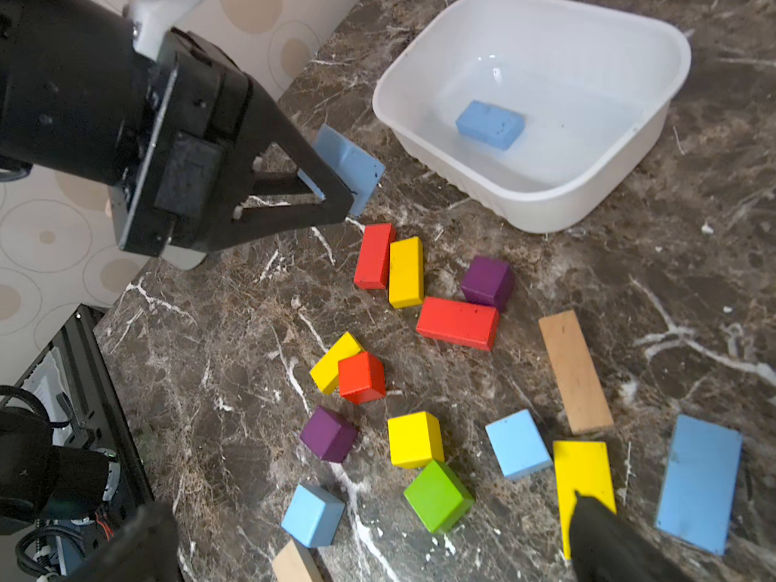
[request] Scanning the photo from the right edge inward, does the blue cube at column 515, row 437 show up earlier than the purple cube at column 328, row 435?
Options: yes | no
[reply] yes
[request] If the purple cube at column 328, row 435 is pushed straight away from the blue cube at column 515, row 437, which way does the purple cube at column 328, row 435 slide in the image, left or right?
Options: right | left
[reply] left
